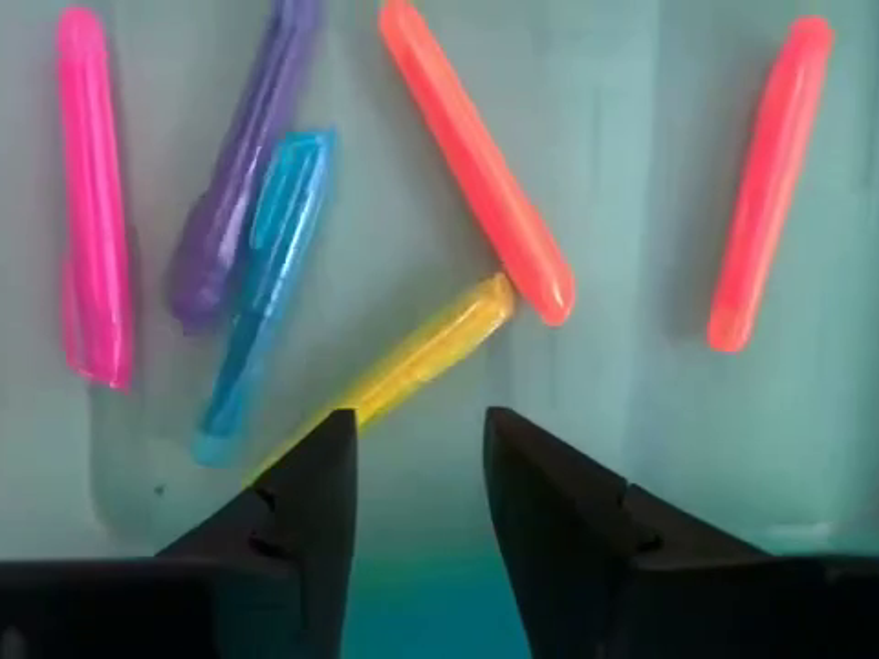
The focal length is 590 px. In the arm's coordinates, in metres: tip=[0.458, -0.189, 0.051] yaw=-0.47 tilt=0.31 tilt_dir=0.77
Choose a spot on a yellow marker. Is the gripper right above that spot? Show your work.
Yellow marker: at (414, 363)
Where the gripper would land: (394, 387)
Gap right in the picture ≈ 0.006 m
Gap up in the picture ≈ 0.006 m
Picture right, in the arm's axes = (cos(yaw), sin(yaw)) = (cos(-0.47), sin(-0.47)) = (0.892, -0.453)
Picture up, in the arm's axes = (-sin(yaw), cos(yaw)) = (0.453, 0.892)
Move = gap right × picture right + gap up × picture up = 0.006 × (0.892, -0.453) + 0.006 × (0.453, 0.892) = (0.008, 0.003) m
Target = tip + move = (0.458, -0.189) + (0.008, 0.003) = (0.466, -0.186) m
Distance to move = √(0.008² + 0.003²) = 0.009 m
Lined up (within 0.02 m)? 0.009 < 0.02, so yes
